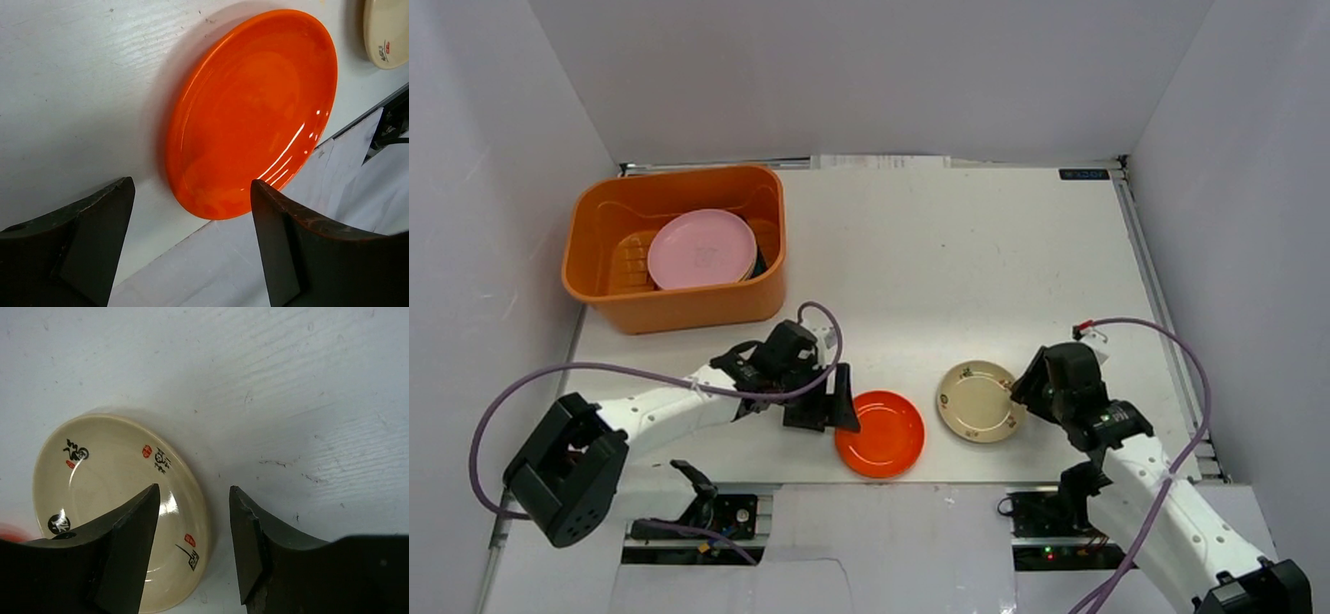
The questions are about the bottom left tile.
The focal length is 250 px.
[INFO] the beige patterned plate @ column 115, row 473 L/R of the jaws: Left
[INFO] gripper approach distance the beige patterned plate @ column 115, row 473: 1.2in
